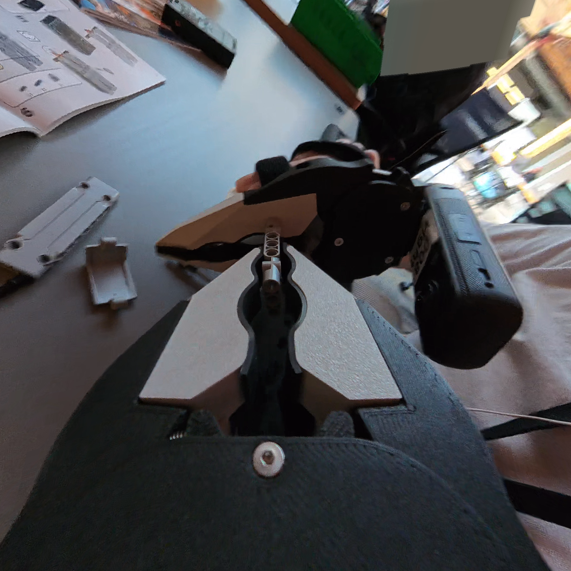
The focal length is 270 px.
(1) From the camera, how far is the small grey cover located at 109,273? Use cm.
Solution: Approx. 17.8cm
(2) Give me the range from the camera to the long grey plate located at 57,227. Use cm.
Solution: Approx. 16.6cm
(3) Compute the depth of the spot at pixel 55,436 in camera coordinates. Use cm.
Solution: Approx. 13.5cm
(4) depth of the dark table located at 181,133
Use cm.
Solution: Approx. 28.3cm
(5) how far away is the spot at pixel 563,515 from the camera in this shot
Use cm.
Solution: Approx. 16.3cm
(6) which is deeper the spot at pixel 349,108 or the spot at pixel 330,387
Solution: The spot at pixel 349,108
